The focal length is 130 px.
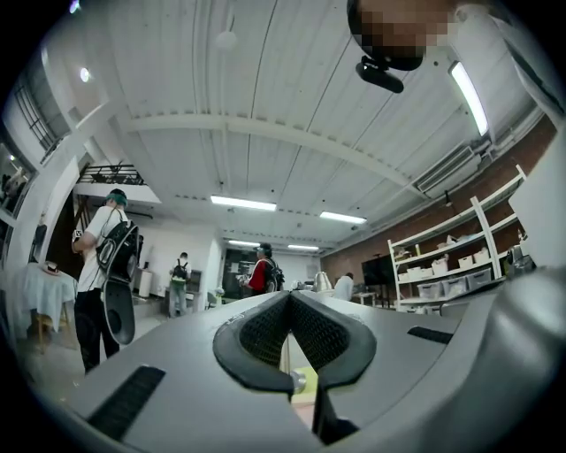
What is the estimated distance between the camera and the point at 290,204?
3.22 metres

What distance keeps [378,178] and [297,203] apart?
1.86m

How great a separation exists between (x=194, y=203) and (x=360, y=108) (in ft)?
12.92

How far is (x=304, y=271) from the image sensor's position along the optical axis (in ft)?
19.00

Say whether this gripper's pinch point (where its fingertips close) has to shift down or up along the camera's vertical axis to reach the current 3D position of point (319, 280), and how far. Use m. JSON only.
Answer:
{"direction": "down", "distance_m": 0.102}

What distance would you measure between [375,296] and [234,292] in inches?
204.14

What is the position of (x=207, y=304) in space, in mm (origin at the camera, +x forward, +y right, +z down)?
(3287, -2409, 2373)

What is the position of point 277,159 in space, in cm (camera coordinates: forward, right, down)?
(204.1, -18.1, -106.3)

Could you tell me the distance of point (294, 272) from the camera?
5574mm

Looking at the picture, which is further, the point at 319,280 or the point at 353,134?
the point at 353,134

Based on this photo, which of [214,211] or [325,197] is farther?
[214,211]

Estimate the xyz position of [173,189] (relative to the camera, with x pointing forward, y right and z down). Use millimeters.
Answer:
(2552, -2712, -839)

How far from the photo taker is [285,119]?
1440mm

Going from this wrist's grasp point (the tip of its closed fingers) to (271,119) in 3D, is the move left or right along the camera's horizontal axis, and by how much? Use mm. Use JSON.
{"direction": "left", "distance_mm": 229}

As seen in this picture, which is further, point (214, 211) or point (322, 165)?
point (214, 211)

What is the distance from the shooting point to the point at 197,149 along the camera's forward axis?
173.0cm

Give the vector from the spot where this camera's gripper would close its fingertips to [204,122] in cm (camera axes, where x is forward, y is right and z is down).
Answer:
(112.0, -102.1, -129.8)

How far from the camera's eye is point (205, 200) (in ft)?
9.87

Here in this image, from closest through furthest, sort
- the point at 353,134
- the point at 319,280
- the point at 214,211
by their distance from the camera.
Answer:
the point at 319,280, the point at 353,134, the point at 214,211

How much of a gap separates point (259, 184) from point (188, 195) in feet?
6.12

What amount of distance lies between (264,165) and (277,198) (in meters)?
0.95

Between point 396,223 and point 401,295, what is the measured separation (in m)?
2.12

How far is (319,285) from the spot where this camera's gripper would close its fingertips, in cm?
27.4

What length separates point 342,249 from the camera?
5.53 metres

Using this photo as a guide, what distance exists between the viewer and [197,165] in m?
2.02

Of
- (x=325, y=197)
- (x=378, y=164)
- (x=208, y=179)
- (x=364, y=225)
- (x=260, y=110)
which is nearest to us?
(x=260, y=110)

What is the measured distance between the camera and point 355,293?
3.79 m
